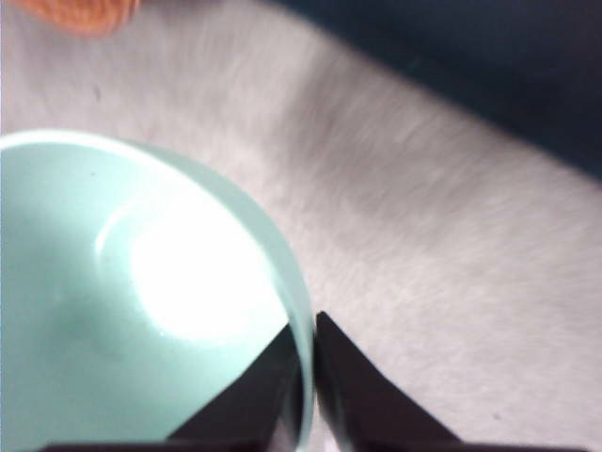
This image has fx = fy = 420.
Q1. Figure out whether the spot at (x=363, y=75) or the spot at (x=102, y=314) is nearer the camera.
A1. Out of the spot at (x=102, y=314) and the spot at (x=363, y=75), closest to the camera is the spot at (x=102, y=314).

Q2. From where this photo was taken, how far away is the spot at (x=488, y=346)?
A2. Relative to the camera, the spot at (x=488, y=346) sits at a depth of 25.2 cm.

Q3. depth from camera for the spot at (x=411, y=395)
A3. The spot at (x=411, y=395) appears at a camera distance of 26.9 cm.

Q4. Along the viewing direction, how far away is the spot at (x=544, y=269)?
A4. The picture puts the spot at (x=544, y=269) at a depth of 23.7 cm.

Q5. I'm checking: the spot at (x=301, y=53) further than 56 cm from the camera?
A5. No

